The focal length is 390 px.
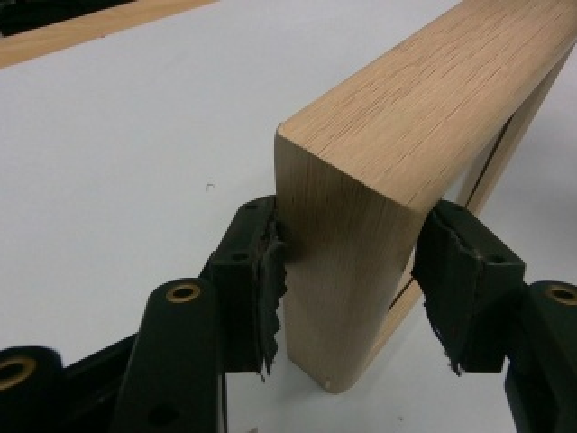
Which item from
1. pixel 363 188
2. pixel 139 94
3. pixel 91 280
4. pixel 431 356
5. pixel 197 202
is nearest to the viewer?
pixel 363 188

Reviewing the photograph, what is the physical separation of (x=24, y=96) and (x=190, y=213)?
0.172 meters

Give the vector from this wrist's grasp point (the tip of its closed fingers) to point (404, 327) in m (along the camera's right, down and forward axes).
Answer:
(0.036, 0.043, 0.061)

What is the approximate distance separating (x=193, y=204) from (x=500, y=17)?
16.7 cm

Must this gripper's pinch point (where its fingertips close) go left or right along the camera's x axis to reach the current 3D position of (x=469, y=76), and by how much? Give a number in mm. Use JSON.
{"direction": "right", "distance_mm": 29}

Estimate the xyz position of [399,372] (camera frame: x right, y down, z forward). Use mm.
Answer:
(47, 66, 161)

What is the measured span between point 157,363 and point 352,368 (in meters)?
0.087

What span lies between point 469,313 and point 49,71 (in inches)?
13.61

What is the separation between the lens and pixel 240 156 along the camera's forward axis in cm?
24.6

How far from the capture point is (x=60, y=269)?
0.649 ft

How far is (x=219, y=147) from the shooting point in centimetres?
25.1

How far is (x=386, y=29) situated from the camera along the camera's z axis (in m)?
0.348

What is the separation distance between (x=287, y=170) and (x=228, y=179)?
6.11 inches

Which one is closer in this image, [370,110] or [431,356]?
[370,110]

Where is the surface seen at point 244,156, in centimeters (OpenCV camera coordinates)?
(-2.7, -3.8, 24.6)

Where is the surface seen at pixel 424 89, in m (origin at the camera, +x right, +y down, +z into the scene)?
(0.033, -0.030, 0.091)

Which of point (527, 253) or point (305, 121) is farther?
point (527, 253)

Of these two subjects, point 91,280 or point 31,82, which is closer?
point 91,280

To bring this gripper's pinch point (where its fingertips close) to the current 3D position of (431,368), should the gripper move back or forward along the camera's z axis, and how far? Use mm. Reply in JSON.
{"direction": "forward", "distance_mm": 49}

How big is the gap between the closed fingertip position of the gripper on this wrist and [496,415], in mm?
104

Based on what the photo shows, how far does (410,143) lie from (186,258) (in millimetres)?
147

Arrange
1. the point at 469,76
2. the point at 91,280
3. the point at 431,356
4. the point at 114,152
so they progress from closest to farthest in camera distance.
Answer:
the point at 469,76 → the point at 431,356 → the point at 91,280 → the point at 114,152

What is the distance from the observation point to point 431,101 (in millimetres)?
89

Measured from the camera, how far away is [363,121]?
0.271 feet

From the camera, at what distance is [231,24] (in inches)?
13.98

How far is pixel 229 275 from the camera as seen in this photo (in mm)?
74

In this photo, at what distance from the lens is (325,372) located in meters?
0.143
